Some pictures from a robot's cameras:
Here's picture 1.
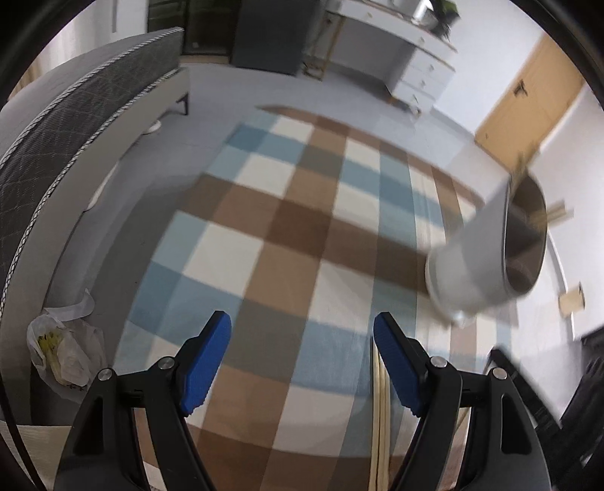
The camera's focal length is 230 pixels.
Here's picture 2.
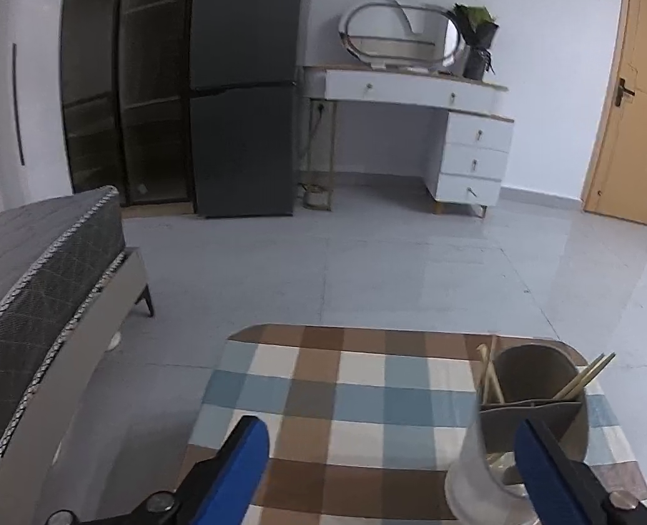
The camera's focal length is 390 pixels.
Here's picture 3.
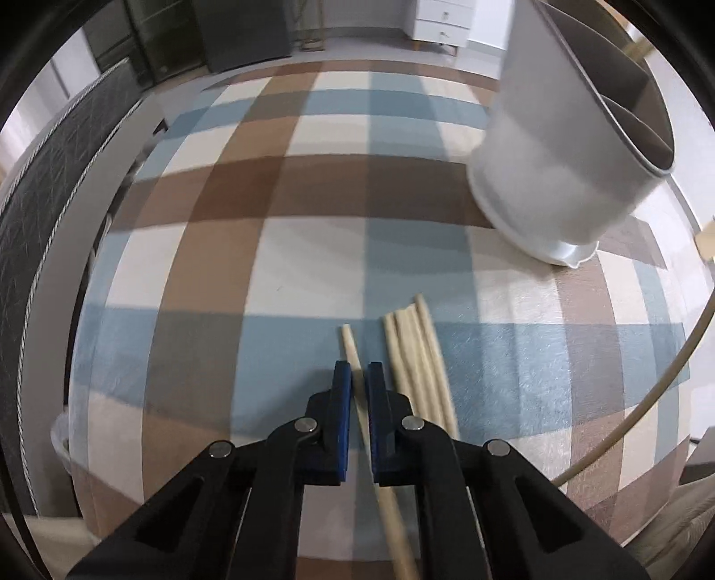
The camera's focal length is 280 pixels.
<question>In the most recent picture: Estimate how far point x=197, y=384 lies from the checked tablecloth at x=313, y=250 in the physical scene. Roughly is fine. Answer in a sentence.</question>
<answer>Going straight from the checked tablecloth at x=313, y=250 to point x=197, y=384 covers 0.10 m.</answer>
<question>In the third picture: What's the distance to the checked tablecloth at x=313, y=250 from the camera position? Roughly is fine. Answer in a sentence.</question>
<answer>The checked tablecloth at x=313, y=250 is at a depth of 0.16 m.</answer>
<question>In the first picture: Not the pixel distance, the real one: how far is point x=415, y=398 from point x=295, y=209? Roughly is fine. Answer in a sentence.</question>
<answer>The actual distance between point x=415, y=398 and point x=295, y=209 is close to 0.23 m.</answer>
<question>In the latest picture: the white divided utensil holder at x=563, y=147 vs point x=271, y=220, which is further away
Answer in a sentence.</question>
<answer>Of the white divided utensil holder at x=563, y=147 and point x=271, y=220, the camera is farther from point x=271, y=220.</answer>
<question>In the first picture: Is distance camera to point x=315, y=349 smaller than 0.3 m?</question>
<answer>yes</answer>
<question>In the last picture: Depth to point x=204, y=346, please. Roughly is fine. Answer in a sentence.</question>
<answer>In camera coordinates, point x=204, y=346 has a depth of 0.14 m.</answer>
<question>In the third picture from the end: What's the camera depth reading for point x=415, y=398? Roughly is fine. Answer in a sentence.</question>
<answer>The distance between the camera and point x=415, y=398 comes out to 0.06 m.</answer>
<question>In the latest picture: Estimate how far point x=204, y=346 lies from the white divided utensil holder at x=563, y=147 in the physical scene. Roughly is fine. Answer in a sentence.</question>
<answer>A straight line from the white divided utensil holder at x=563, y=147 to point x=204, y=346 would be 0.21 m long.</answer>
